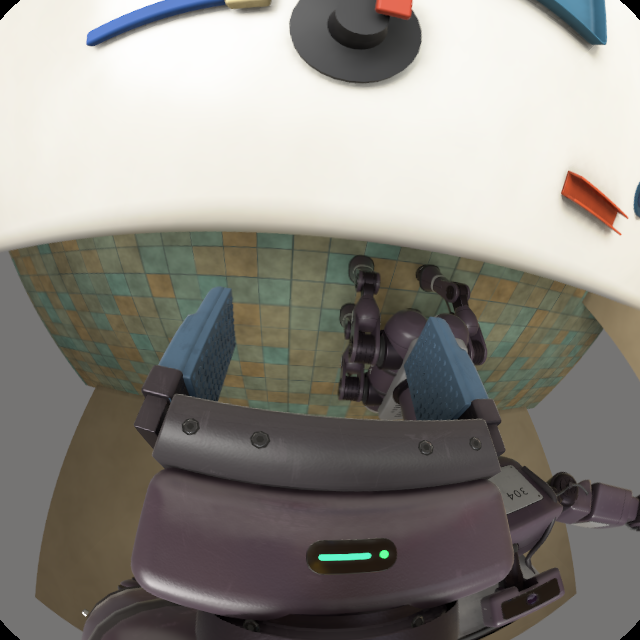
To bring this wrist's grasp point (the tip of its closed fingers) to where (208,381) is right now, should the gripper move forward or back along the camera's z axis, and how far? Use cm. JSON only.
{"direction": "back", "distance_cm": 3.9}

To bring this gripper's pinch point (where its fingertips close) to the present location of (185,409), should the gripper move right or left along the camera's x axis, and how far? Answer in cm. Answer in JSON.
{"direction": "left", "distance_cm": 3.9}

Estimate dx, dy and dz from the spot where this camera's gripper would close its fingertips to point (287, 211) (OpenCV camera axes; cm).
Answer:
(-3.1, -9.4, 7.1)

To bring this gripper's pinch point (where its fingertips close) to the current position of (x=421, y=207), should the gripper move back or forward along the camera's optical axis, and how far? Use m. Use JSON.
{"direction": "forward", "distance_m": 0.063}

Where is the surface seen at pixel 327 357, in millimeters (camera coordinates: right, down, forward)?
(46, 230, 1610)

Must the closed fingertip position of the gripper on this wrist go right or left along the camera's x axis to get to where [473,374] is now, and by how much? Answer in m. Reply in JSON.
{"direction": "right", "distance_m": 0.059}

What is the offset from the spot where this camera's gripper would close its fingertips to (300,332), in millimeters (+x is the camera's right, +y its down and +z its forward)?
(-113, 64, 1337)

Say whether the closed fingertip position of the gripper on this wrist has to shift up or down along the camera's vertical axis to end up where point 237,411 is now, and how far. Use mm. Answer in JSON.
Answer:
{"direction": "down", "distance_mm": 17}

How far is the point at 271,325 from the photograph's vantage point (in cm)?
143.3

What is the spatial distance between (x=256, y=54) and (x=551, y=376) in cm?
311.5

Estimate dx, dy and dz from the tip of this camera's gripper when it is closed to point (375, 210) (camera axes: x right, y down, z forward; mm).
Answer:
(41, -95, 68)

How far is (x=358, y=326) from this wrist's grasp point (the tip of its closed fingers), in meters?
0.682

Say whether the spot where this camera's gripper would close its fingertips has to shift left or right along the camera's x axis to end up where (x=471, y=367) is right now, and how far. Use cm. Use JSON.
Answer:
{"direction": "right", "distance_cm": 6.0}

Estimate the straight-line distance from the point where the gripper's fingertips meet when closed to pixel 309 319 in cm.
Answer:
127.5

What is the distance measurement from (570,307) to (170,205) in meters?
2.298

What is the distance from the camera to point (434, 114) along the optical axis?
142mm

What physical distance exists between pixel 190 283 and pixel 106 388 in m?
1.864

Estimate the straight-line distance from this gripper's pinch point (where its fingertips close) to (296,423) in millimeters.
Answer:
72

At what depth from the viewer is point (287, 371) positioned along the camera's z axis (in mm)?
1704

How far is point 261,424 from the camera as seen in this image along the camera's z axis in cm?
6.1
